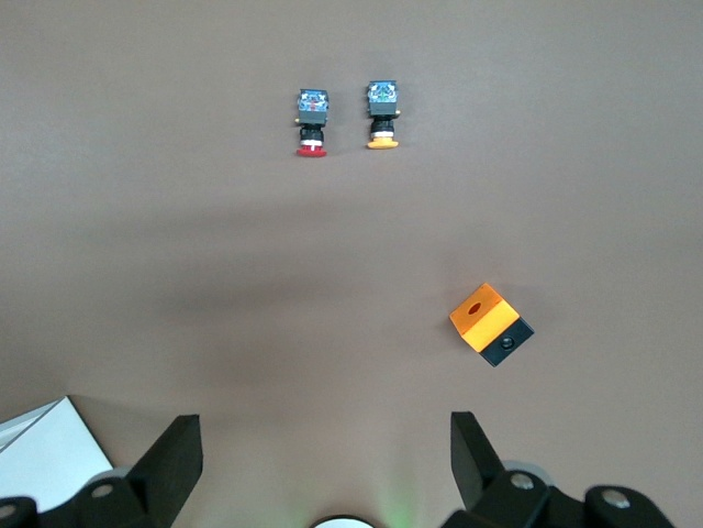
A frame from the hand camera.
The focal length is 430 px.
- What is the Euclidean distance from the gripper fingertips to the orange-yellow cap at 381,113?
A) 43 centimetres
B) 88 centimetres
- A
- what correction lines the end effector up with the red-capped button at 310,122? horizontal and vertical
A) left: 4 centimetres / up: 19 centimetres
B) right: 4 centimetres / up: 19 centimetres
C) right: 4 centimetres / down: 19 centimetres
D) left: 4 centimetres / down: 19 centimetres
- A
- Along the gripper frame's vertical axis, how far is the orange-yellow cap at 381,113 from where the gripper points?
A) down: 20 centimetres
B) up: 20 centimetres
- B
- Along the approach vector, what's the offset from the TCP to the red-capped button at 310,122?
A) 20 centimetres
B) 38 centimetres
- B
